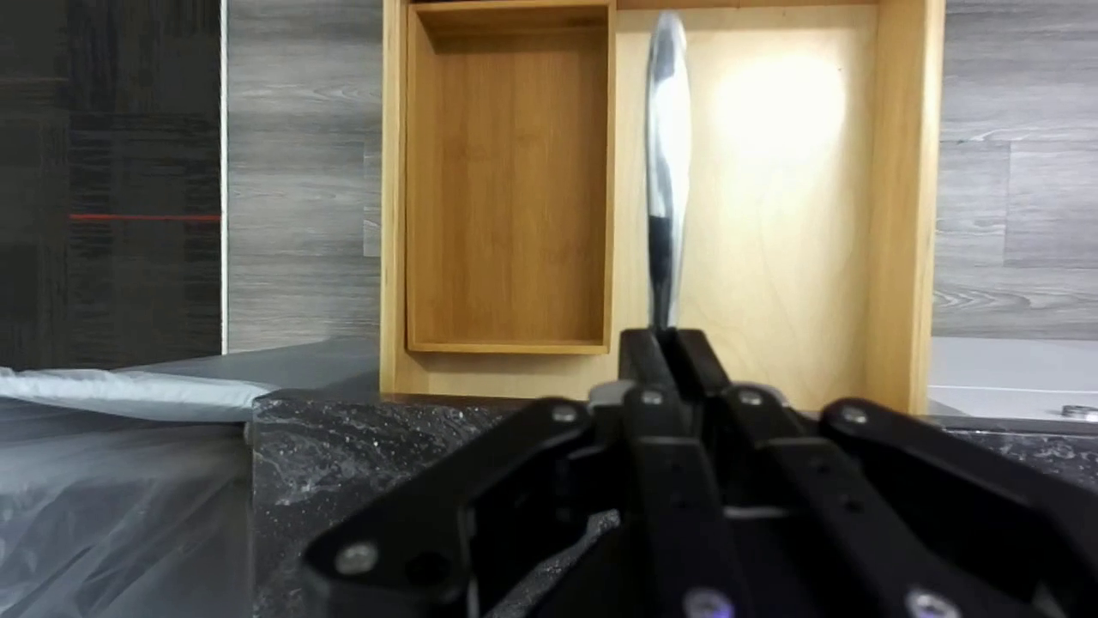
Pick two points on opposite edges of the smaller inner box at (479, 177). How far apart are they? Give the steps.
Physical size ~ 15.9 cm
Edge pixels: (406, 177), (609, 177)
Apparent size = 609 - 406 = 203 px
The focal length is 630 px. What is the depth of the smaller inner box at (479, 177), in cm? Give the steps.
Depth = focal length * physical size / apparent size = 630 * 15.9 / 203 = 49.3 cm
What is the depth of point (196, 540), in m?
0.83
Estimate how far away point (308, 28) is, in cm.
127.7
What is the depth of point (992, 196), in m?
1.15
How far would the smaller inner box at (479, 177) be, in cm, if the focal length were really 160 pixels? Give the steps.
Depth = focal length * physical size / apparent size = 160 * 15.9 / 203 = 12.5 cm
